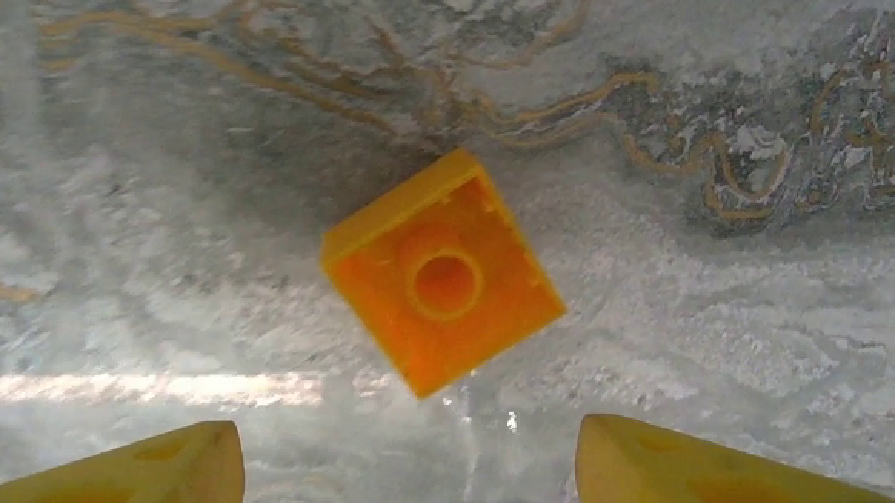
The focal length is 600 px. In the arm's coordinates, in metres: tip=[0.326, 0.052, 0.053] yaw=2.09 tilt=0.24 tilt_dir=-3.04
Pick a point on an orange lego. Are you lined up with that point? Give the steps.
Orange lego: at (435, 266)
Going straight down, the gripper lands at: (402, 401)
Gap right in the picture ~ 0.007 m
Gap up in the picture ~ 0.022 m
Picture right, in the arm's axes = (cos(yaw), sin(yaw)) = (cos(2.09), sin(2.09)) = (-0.496, 0.868)
Picture up, in the arm's axes = (-sin(yaw), cos(yaw)) = (-0.868, -0.496)
Move = gap right * picture right + gap up * picture up = 0.007 * (-0.496, 0.868) + 0.022 * (-0.868, -0.496) = (-0.023, -0.005) m
Goal = tip + move = (0.326, 0.052) + (-0.023, -0.005) = (0.303, 0.047) m
Distance to move = sqrt((-0.023)**2 + (-0.005)**2) = 0.024 m
Lined up (within 0.02 m)? 0.024 >= 0.02, so no
